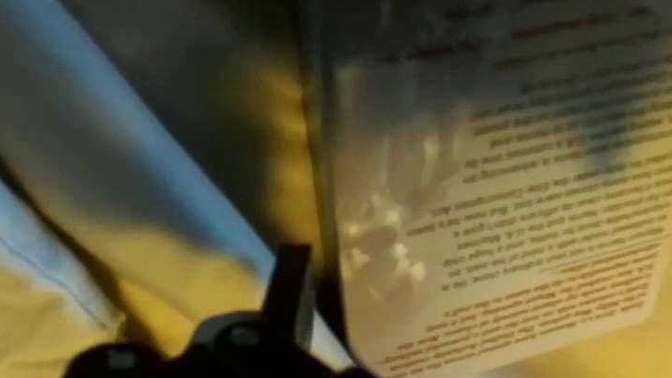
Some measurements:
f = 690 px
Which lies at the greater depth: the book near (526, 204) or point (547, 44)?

The book near (526, 204).

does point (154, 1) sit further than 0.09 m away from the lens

Yep.

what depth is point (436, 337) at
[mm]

194 mm.

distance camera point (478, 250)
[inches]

7.1 in.

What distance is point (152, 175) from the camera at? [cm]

14.5 cm.

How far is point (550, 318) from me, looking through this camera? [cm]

20.4 cm.

